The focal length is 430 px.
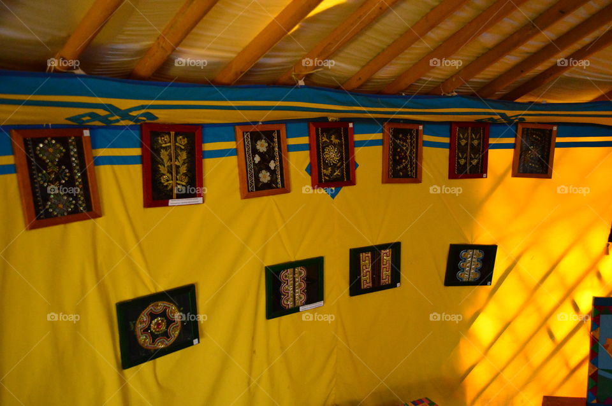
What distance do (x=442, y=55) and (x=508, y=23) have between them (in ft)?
1.51

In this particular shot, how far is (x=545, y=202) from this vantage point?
158 inches

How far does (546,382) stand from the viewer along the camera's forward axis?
427cm

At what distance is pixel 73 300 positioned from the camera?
2334 mm

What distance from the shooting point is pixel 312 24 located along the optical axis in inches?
96.3

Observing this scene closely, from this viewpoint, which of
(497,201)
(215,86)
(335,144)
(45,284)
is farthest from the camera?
(497,201)

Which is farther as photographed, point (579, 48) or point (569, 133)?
point (569, 133)

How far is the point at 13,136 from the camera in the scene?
6.77 feet

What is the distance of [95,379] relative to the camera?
2439 millimetres

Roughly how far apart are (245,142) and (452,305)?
96.9 inches

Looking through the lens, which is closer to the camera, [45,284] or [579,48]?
[45,284]

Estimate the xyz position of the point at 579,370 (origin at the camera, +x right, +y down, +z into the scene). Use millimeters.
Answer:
(2757, 1691, 4301)

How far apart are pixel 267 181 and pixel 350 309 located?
52.3 inches

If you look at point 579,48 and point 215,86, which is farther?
point 579,48

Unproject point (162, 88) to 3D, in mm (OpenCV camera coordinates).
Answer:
(-826, -657, 2453)

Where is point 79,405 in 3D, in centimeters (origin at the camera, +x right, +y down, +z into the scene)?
(-127, 113, 239)

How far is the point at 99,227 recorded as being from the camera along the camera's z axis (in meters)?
2.40

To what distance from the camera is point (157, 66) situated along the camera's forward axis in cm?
235

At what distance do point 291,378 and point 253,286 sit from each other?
846mm

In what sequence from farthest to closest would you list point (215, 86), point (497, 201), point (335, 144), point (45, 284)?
point (497, 201)
point (335, 144)
point (215, 86)
point (45, 284)

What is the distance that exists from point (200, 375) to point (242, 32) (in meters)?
2.19

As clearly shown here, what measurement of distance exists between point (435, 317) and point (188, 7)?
127 inches

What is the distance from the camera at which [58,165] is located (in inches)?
87.4
